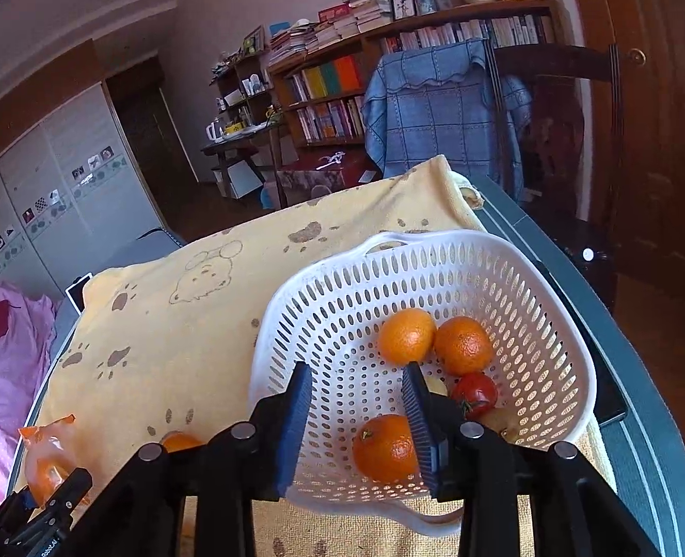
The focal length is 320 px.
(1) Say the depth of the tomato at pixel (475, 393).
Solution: Close to 16.4 cm.
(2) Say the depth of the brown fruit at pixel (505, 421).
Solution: Close to 14.3 cm.
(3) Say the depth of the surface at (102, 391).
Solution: Close to 27.6 cm.
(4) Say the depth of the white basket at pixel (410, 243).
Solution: Close to 21.6 cm.
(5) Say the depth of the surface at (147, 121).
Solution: Close to 385.9 cm.
